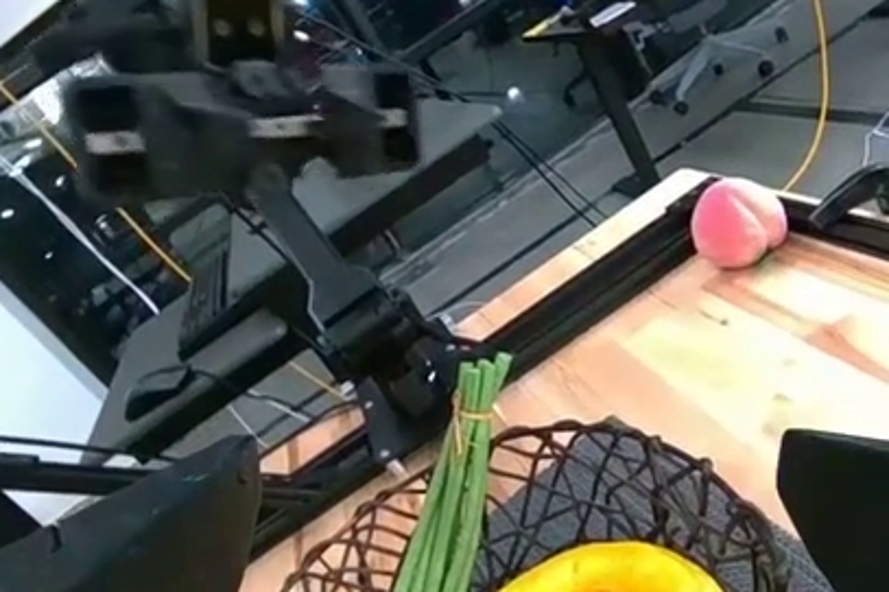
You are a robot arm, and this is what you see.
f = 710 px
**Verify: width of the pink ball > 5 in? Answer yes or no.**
no

